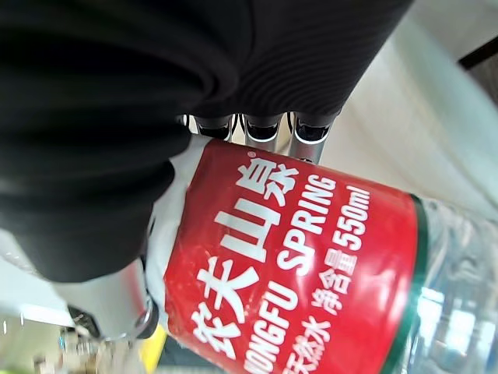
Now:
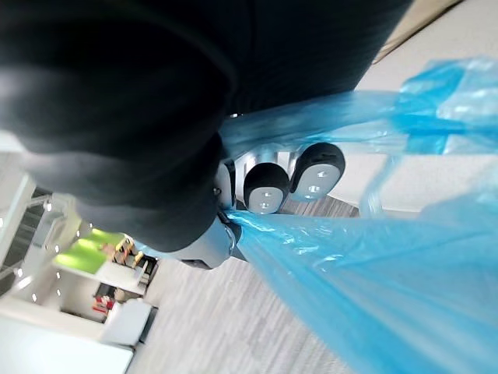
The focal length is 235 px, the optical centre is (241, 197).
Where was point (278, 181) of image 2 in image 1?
moved
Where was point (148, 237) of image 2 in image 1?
on the gripper
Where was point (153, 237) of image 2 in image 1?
on the gripper
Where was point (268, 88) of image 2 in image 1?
on the gripper
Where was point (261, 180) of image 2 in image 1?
moved
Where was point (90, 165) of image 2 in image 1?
moved
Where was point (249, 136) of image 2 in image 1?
moved
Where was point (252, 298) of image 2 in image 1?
out of view
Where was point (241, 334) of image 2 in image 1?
out of view
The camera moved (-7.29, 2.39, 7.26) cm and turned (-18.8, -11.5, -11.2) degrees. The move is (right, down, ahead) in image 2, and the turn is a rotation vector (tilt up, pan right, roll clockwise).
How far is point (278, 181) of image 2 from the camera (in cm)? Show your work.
In image 1: it moved, so can't triangulate
Estimated depth ≈ 11.9 cm
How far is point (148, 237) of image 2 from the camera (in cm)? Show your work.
In image 1: it moves with the camera, so can't triangulate
Estimated depth ≈ 8.6 cm
